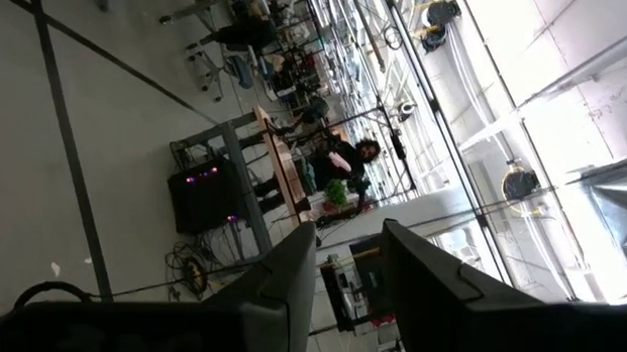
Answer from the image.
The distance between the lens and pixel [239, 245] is 2.8 m.
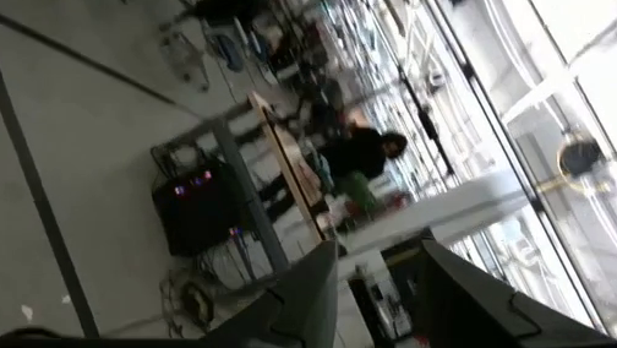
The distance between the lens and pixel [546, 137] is 3.7 m.
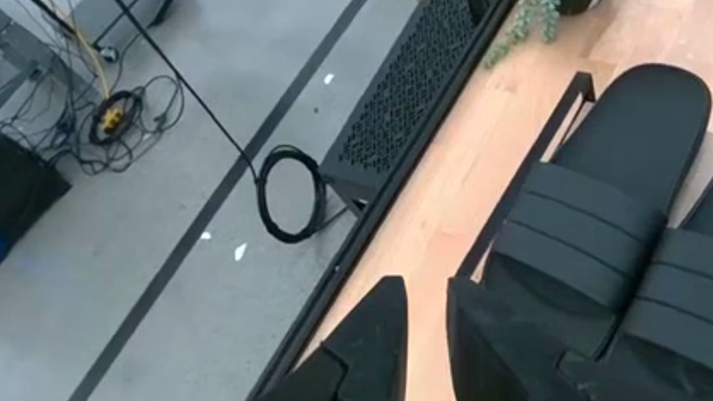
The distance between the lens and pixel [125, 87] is 2.6 m.
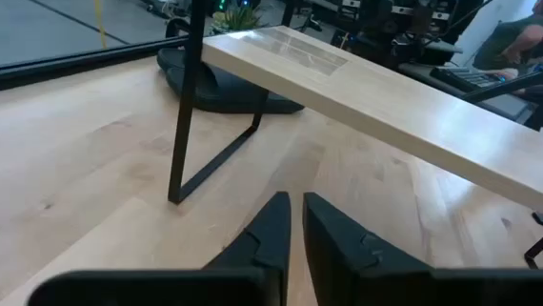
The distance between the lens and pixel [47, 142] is 0.3 m.
